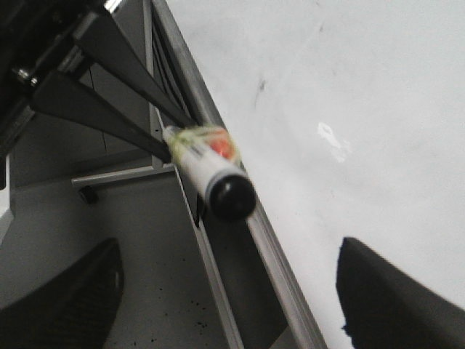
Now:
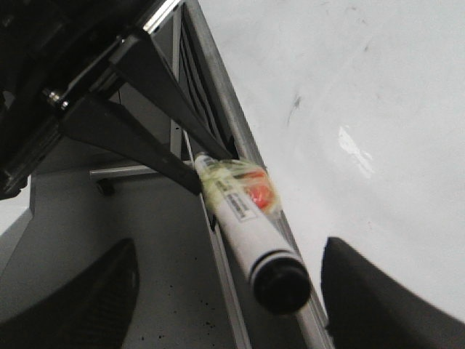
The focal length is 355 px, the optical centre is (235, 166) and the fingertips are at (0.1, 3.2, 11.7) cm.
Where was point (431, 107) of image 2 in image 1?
[381, 78]
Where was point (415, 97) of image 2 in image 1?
[367, 69]
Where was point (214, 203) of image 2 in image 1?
[179, 155]
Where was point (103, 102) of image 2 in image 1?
[71, 79]
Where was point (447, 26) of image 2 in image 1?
[391, 2]
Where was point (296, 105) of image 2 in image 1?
[261, 88]
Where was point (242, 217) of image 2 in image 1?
[201, 157]
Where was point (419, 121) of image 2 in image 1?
[372, 91]
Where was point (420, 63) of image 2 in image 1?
[369, 38]
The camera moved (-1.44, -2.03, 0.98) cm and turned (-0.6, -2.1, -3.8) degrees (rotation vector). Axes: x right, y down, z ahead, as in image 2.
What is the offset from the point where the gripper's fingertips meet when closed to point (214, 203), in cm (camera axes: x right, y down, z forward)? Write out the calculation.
In image 1: (179, 155)
Lens distortion: small
Without the rotation = (179, 155) rotated by (0.6, 2.1, 3.8) degrees = (193, 148)
Shift in y = 148 - 203 = -55 px
Pixels from centre = 148 - 166 = -18 px
Depth = (focal length · move down - pixels from centre · move ahead) / shift = (355 · (-2.03) - (-18) · 0.98) / (-55) = (-720.65 - (-17.64)) / (-55) = -703.01 / (-55) = 12.8 cm
Right of the camera = (x - centre x) · depth / focal length = (214 - 235) · 12.8 / 355 = -0.8 cm
Down from the camera = (y - centre y) · depth / focal length = (203 - 166) · 12.8 / 355 = 1.3 cm
From the fingertips = (right, down, depth) - fingertips = (-0.8, 1.3, 12.8) - (0.1, 3.2, 11.7) = (-0.9, -1.9, 1.1) cm
Between the fingers? no
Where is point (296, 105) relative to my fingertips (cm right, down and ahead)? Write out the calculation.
In image 1: (261, 88)
Lens distortion: small
Without the rotation = (261, 88) rotated by (0.6, 2.1, 3.8) degrees = (279, 86)
Shift in y = 86 - 105 = -19 px
Pixels from centre = 86 - 166 = -80 px
Depth = (focal length · move down - pixels from centre · move ahead) / shift = (355 · (-2.03) - (-80) · 0.98) / (-19) = (-720.65 - (-78.4)) / (-19) = -642.25 / (-19) = 33.8 cm
Right of the camera = (x - centre x) · depth / focal length = (296 - 235) · 33.8 / 355 = 5.8 cm
Down from the camera = (y - centre y) · depth / focal length = (105 - 166) · 33.8 / 355 = -5.8 cm
From the fingertips = (right, down, depth) - fingertips = (5.8, -5.8, 33.8) - (0.1, 3.2, 11.7) = (5.7, -9.0, 22.1) cm
Between the fingers? no
